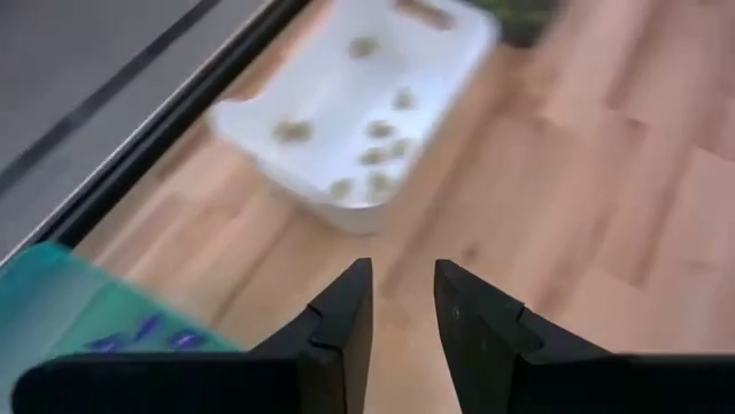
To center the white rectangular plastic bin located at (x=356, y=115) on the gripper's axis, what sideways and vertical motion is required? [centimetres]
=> 2.4 centimeters to the left / 2.0 centimeters up
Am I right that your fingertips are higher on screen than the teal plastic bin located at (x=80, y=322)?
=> yes
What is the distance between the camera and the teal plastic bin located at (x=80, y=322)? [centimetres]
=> approximately 28.1 centimeters
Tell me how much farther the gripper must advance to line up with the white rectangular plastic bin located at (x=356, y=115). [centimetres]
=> approximately 25.8 centimeters
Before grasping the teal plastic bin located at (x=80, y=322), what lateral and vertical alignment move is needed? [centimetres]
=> 23.2 centimeters to the left / 12.1 centimeters down
